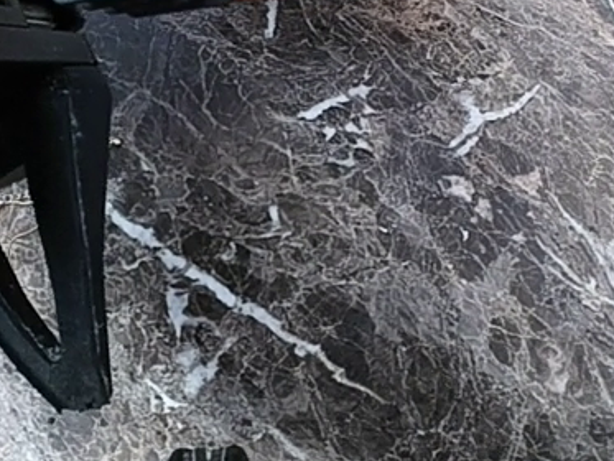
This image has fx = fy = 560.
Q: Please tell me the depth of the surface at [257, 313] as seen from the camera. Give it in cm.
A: 21.7 cm
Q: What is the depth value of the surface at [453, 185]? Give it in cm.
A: 24.6 cm
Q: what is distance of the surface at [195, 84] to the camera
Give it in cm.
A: 26.5 cm
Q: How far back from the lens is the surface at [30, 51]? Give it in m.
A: 0.097 m
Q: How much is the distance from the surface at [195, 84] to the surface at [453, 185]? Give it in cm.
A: 13.1 cm
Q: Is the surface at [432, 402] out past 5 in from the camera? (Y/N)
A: Y
